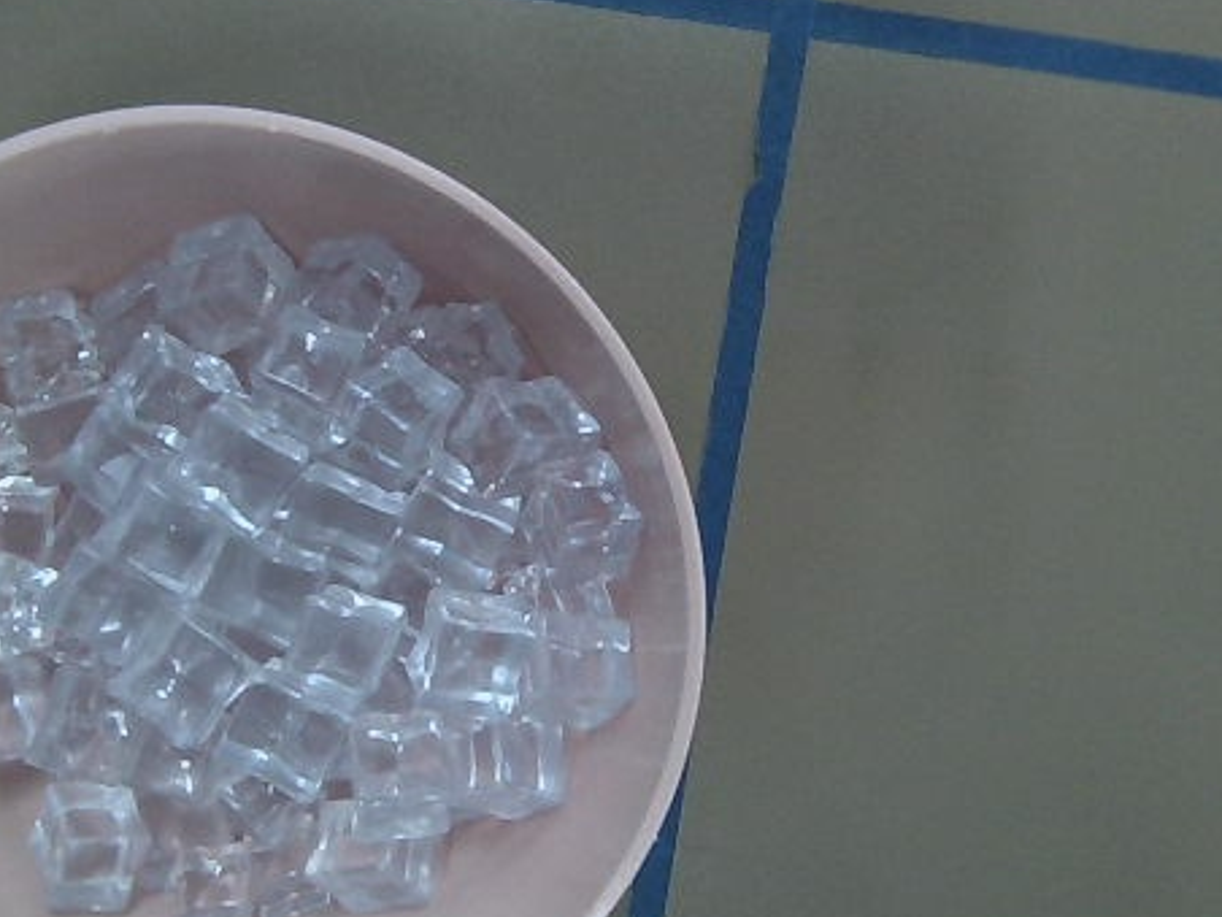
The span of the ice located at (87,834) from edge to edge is 3 cm.
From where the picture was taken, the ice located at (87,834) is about 30 cm away.
